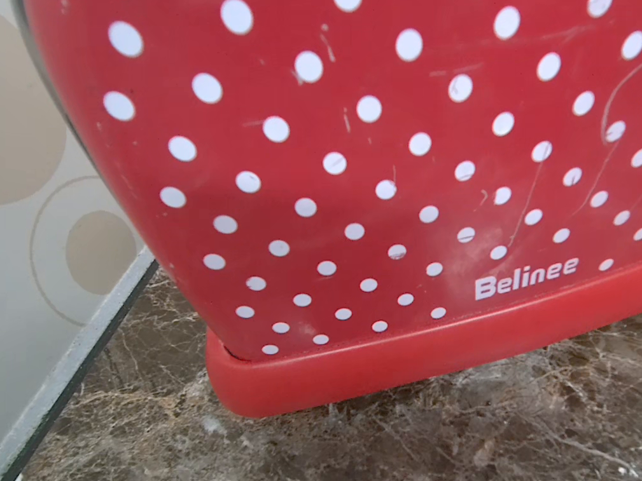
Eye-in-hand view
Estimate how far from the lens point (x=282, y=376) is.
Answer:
Approximately 17.8 centimeters
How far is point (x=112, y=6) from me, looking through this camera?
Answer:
Approximately 10.1 centimeters
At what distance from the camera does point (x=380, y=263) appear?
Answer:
Approximately 14.4 centimeters
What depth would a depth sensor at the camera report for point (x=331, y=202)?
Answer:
Approximately 12.9 centimeters
